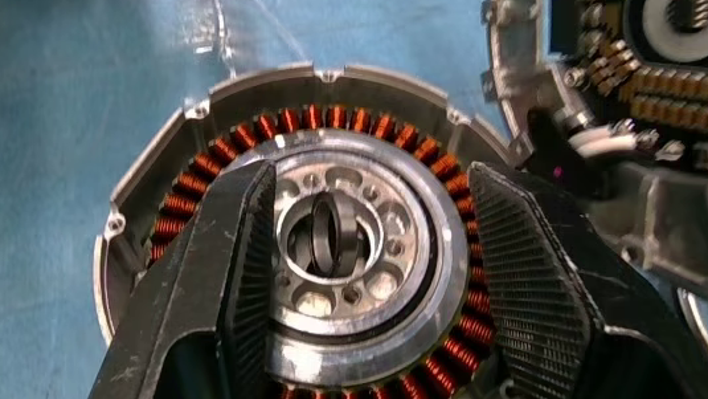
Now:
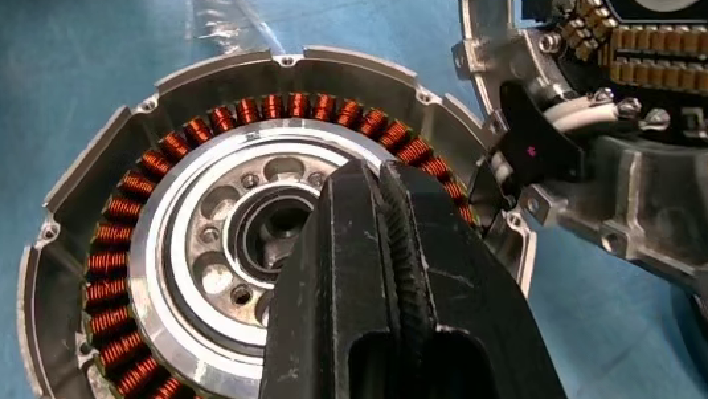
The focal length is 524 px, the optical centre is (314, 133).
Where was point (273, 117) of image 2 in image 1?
[314, 127]
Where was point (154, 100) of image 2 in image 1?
[205, 106]
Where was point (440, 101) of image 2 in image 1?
[468, 122]
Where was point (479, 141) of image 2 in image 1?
[504, 159]
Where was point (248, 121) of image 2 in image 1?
[291, 130]
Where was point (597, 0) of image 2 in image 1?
[619, 45]
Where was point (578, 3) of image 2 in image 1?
[602, 45]
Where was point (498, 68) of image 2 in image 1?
[523, 95]
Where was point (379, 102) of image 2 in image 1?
[409, 119]
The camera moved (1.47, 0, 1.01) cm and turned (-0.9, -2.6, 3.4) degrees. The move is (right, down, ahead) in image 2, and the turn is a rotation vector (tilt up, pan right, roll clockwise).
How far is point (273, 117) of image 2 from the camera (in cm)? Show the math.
Same point in image 1: (314, 127)
Lens distortion: small
Corrected for the turn = (314, 127) rotated by (0.9, 2.6, -3.4) degrees = (337, 118)
Disparity in x = 337 - 273 = 64 px
Pixels from centre = 337 - 314 = 23 px
Depth = (focal length · move right - pixels from centre · move ahead) / disparity = (524 · 1.47 - 23 · 1.01) / 64 = (770.28 - 23.23) / 64 = 747.05 / 64 = 11.7 cm
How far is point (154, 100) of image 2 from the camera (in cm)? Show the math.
Same point in image 1: (205, 106)
Lens distortion: small
Corrected for the turn = (205, 106) rotated by (0.9, 2.6, -3.4) degrees = (228, 104)
Disparity in x = 228 - 154 = 74 px
Pixels from centre = 228 - 314 = -86 px
Depth = (focal length · move right - pixels from centre · move ahead) / disparity = (524 · 1.47 - (-86) · 1.01) / 74 = (770.28 - (-86.86)) / 74 = 857.14 / 74 = 11.6 cm
